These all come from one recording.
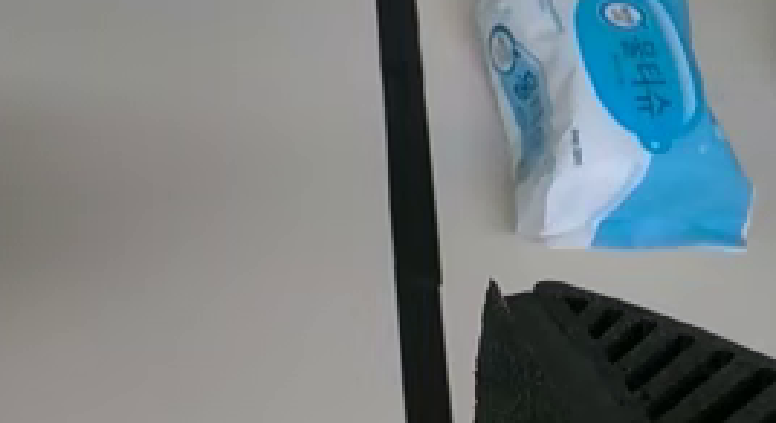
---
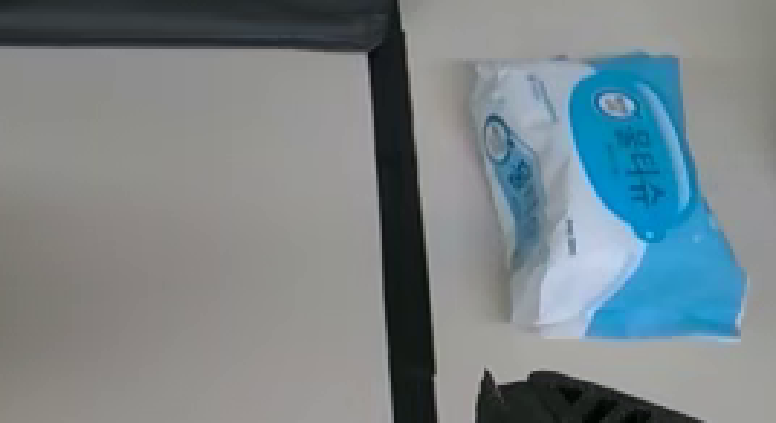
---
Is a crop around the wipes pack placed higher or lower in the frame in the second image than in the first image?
lower
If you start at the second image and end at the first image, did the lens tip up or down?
down
